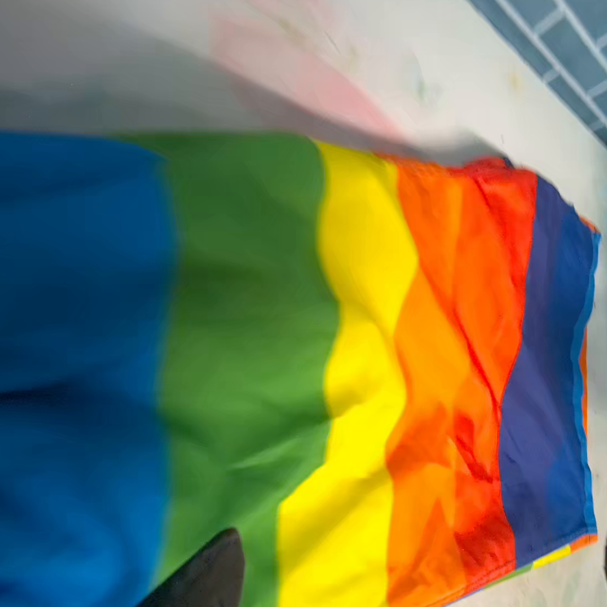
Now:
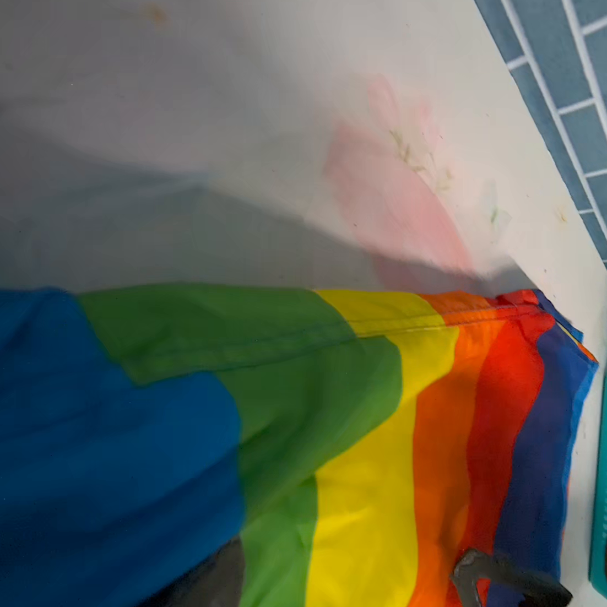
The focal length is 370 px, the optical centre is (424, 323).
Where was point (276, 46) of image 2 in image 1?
out of view
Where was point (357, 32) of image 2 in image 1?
out of view
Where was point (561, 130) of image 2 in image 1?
out of view
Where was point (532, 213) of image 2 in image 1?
[473, 83]
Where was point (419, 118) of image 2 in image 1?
[306, 2]
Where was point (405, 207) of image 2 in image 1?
[310, 89]
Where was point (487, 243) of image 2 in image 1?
[420, 116]
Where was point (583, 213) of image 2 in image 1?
[549, 80]
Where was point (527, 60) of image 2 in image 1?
out of view
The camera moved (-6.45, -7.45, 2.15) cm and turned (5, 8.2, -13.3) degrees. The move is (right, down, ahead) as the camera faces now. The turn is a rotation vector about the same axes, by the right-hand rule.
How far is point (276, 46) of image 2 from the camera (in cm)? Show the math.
Match in image 1: out of view, so can't triangulate
Depth ≈ 15.8 cm
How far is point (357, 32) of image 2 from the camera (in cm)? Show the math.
Match in image 1: out of view, so can't triangulate
Depth ≈ 19.1 cm
